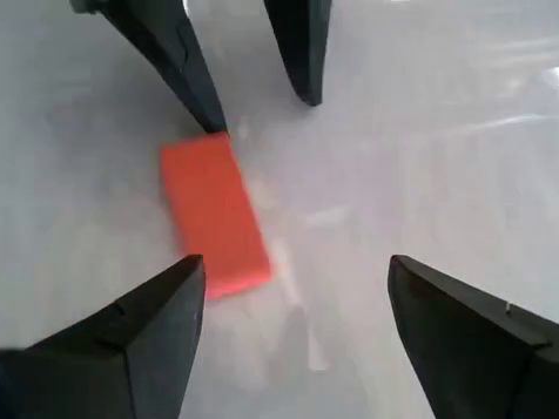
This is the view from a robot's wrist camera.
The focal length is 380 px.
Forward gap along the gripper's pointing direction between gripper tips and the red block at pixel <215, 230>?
approximately 4.1 centimetres
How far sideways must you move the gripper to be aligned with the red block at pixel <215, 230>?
2.7 centimetres to the left
